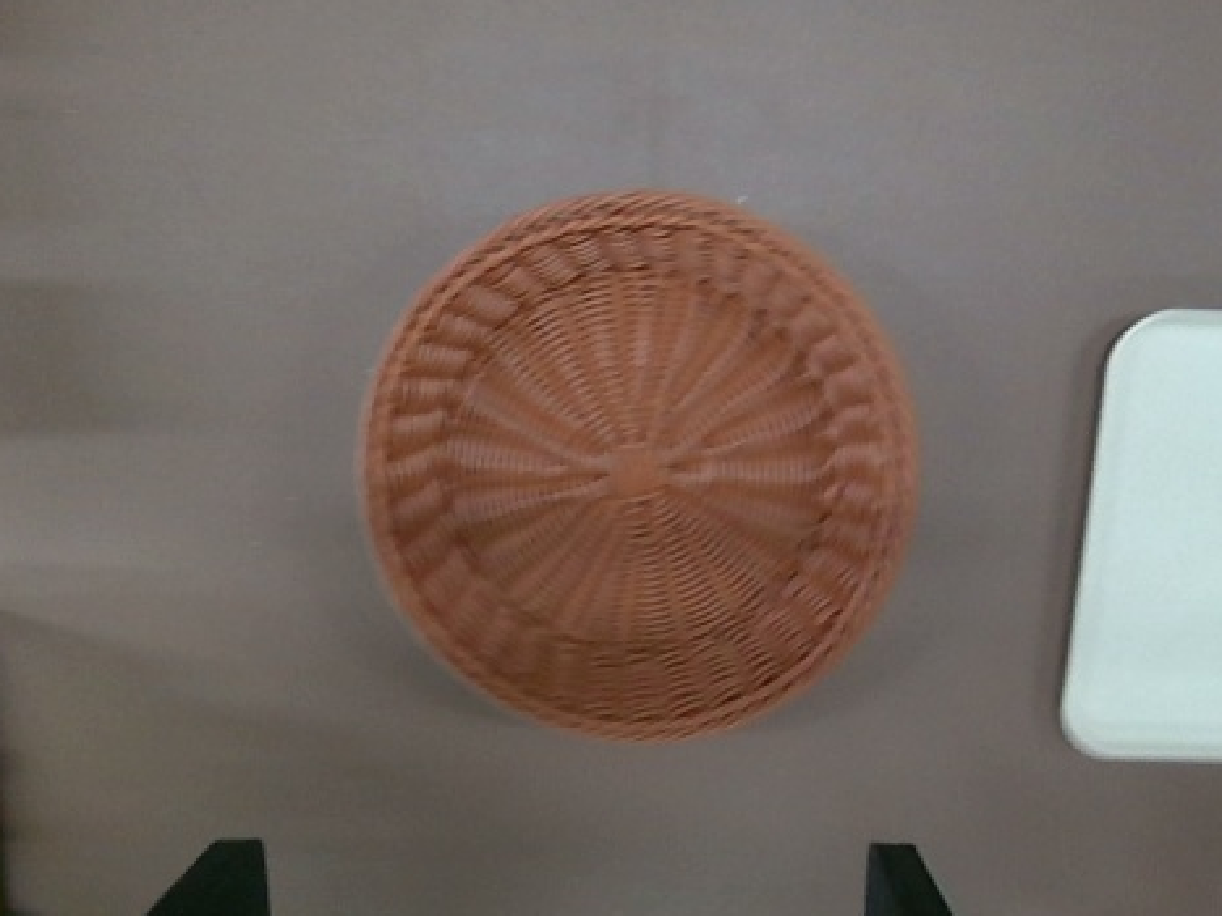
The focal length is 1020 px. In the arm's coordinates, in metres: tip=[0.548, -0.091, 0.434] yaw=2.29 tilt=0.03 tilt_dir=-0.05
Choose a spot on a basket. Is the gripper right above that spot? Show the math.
Basket: at (639, 451)
Going straight down, the gripper lands at: (640, 485)
Gap right in the picture ≈ 0.000 m
Gap up in the picture ≈ 0.020 m
Picture right, in the arm's axes = (cos(yaw), sin(yaw)) = (cos(2.29), sin(2.29)) = (-0.659, 0.752)
Picture up, in the arm's axes = (-sin(yaw), cos(yaw)) = (-0.752, -0.659)
Move = gap right · picture right + gap up · picture up = 0.000 · (-0.659, 0.752) + 0.020 · (-0.752, -0.659) = (-0.015, -0.013) m
New position = tip + move = (0.548, -0.091) + (-0.015, -0.013) = (0.533, -0.104) m
Distance to move = √((-0.015)² + (-0.013)²) = 0.01985 m
Lined up (within 0.02 m)? 0.01985 < 0.02, so yes
